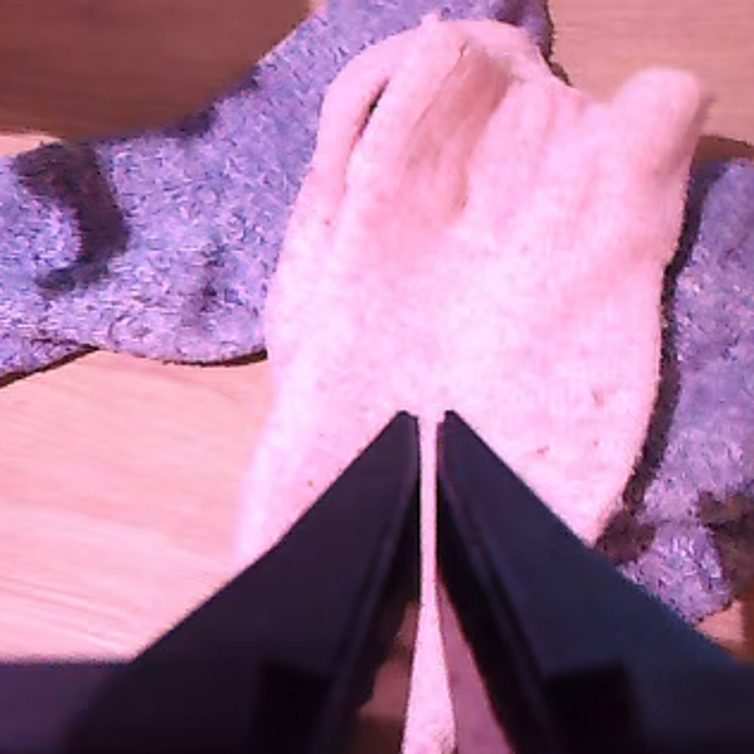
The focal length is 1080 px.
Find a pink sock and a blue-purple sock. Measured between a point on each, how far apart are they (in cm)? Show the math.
Pink sock: at (478, 239), depth ≈ 28.5 cm
Blue-purple sock: at (110, 239), depth ≈ 34.4 cm
Offset in the image plane ≈ 11.3 cm
Depth offset = 34.4 - 28.5 = 5.9 cm
Total distance = sqrt(offset in the image plane^2 + depth offset^2) = sqrt(11.3^2 + 5.9^2) = 12.7 cm
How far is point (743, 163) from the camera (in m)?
0.315
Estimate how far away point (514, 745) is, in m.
0.082
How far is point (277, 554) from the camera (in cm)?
9.4
